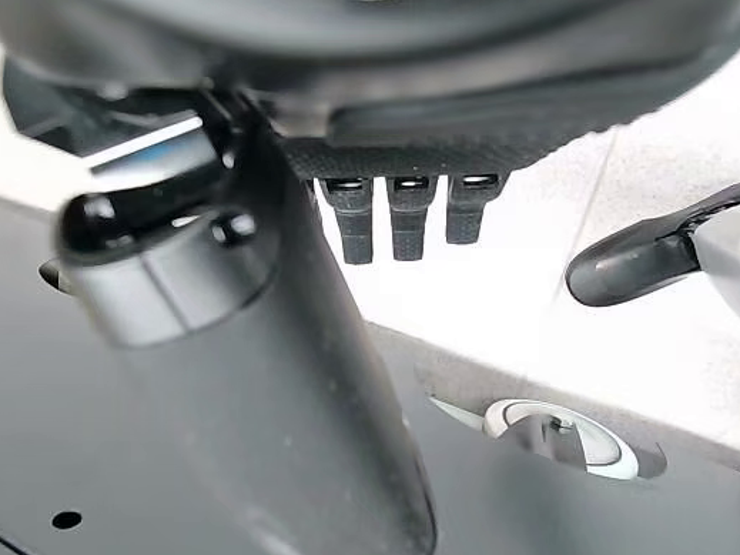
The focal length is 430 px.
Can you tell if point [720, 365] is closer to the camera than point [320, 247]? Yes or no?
No.
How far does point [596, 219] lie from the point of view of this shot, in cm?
Close to 47.0 cm.
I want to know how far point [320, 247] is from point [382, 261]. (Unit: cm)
Looks like 46.3 cm.
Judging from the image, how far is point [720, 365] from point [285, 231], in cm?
It's about 54.6 cm.
